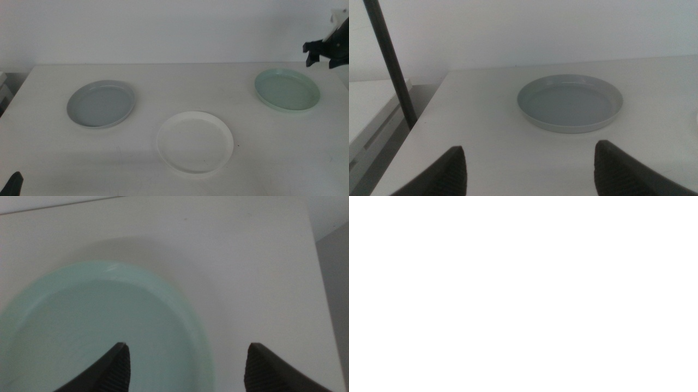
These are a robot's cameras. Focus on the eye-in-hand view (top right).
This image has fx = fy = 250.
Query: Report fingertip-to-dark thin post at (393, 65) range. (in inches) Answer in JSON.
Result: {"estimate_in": 14.3}
